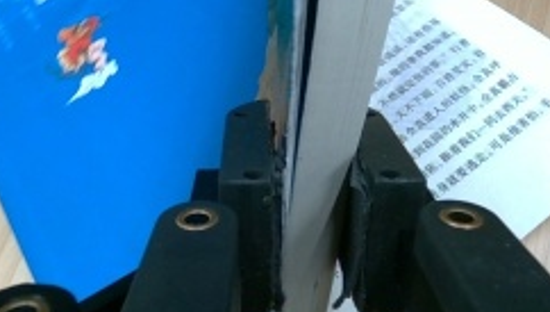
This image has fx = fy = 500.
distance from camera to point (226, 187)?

About 3.2 inches from the camera.

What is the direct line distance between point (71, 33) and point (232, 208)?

That's roughly 5.1 inches.

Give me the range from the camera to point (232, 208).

3.2 inches from the camera.

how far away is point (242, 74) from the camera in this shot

Point (242, 74) sits about 6.3 inches away.

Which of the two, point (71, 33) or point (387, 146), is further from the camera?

It would be point (71, 33).

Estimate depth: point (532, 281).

2.4 inches from the camera.

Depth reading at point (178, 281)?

Its depth is about 2.5 inches.

